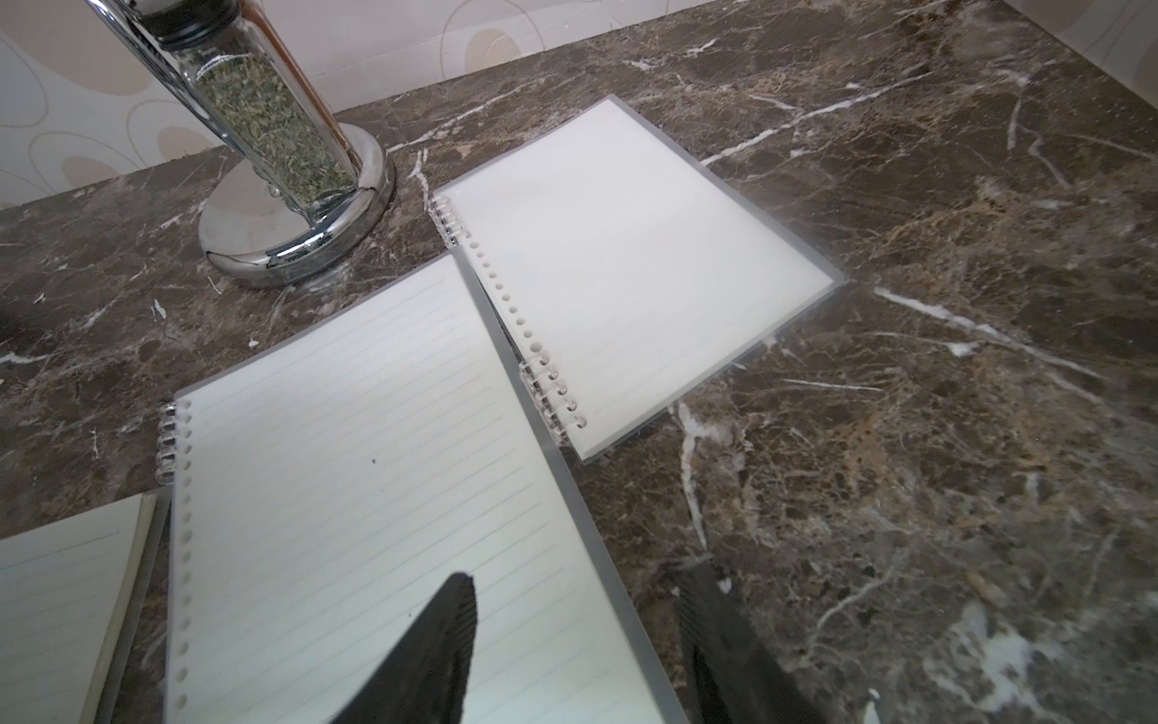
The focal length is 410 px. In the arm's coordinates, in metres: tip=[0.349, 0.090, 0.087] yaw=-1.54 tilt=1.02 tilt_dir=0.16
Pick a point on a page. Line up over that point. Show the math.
Page: pixel (637, 277)
Spot straight below the gripper: (614, 602)
Gap right in the image ≈ 0.019 m
Gap up in the image ≈ 0.147 m
Image right, in the arm's axes = (cos(yaw), sin(yaw)) = (cos(-1.54), sin(-1.54)) = (0.031, -1.000)
Image up, in the arm's axes = (-sin(yaw), cos(yaw)) = (1.000, 0.031)
Move = gap right × image right + gap up × image up = 0.019 × (0.031, -1.000) + 0.147 × (1.000, 0.031) = (0.148, -0.014) m
Target = tip + move = (0.349, 0.090) + (0.148, -0.014) = (0.497, 0.076) m
Distance to move = √(0.148² + (-0.014)²) = 0.149 m
Lined up already (within 0.02 m)? 0.149 ≥ 0.02, so no
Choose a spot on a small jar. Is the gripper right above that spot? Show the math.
Small jar: pixel (235, 64)
Spot straight below the gripper: (614, 602)
Gap right in the image ≈ -0.172 m
Gap up in the image ≈ 0.220 m
Image right, in the arm's axes = (cos(yaw), sin(yaw)) = (cos(-1.54), sin(-1.54)) = (0.031, -1.000)
Image up, in the arm's axes = (-sin(yaw), cos(yaw)) = (1.000, 0.031)
Move = gap right × image right + gap up × image up = -0.172 × (0.031, -1.000) + 0.220 × (1.000, 0.031) = (0.215, 0.179) m
Target = tip + move = (0.349, 0.090) + (0.215, 0.179) = (0.564, 0.269) m
Distance to move = √(0.215² + 0.179²) = 0.280 m
Lined up (within 0.02 m)? 0.280 ≥ 0.02, so no
